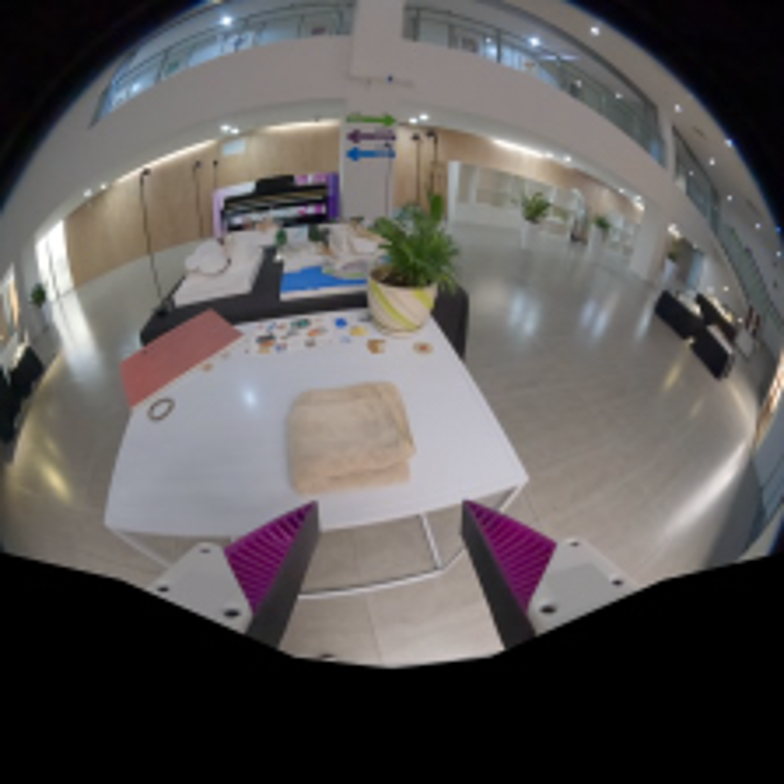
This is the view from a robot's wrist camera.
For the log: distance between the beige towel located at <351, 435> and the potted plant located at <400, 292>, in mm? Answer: 345 mm.
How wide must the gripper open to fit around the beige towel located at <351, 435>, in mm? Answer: 205 mm.
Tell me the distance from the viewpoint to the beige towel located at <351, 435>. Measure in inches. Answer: 20.4 in.
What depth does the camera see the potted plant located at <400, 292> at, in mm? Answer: 666 mm.
